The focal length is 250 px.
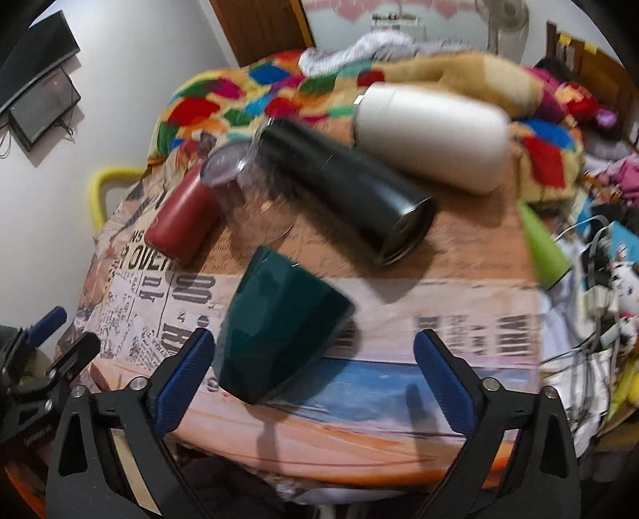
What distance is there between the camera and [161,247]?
0.202 meters

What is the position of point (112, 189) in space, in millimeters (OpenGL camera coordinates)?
(-1121, 422, -1008)

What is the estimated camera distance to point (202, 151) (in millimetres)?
455

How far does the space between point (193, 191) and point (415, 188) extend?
0.662 ft

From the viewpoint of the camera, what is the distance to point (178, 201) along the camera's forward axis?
0.216 metres

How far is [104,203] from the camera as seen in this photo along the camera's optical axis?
37.62 inches

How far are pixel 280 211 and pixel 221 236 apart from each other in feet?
0.263

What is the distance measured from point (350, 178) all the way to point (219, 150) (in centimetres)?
11.7

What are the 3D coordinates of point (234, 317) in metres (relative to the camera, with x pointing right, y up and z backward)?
(-0.042, -0.029, -0.129)

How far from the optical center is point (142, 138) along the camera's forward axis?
1162 millimetres

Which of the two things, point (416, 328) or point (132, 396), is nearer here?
point (132, 396)

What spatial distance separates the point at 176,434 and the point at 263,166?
0.828 feet

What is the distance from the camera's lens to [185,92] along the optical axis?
0.613 m

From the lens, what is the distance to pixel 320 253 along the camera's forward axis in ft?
0.680

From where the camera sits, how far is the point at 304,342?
12.7 cm

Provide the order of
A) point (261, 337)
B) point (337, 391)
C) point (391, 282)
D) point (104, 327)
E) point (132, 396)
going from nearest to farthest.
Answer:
point (132, 396)
point (261, 337)
point (337, 391)
point (391, 282)
point (104, 327)

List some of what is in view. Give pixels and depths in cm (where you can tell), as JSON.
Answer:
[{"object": "green bottle", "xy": [543, 248]}, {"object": "cup", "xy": [280, 323], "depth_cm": 12.1}]

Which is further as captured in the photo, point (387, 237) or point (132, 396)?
point (387, 237)
